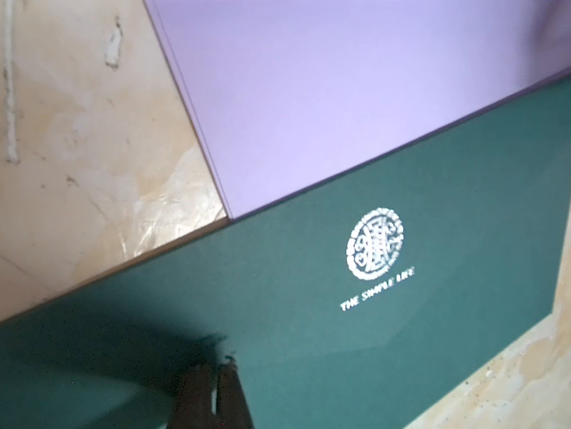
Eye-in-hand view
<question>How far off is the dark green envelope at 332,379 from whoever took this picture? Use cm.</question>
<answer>13.1 cm</answer>
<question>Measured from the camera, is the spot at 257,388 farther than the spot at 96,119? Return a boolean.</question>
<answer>true</answer>
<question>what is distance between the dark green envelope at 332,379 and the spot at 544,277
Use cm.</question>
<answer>12.1 cm</answer>
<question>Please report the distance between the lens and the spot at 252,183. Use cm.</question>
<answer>9.0 cm</answer>
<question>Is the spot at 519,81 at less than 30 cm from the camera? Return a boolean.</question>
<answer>true</answer>
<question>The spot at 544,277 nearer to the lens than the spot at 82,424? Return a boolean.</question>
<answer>false</answer>
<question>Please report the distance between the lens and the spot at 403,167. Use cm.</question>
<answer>11.8 cm</answer>
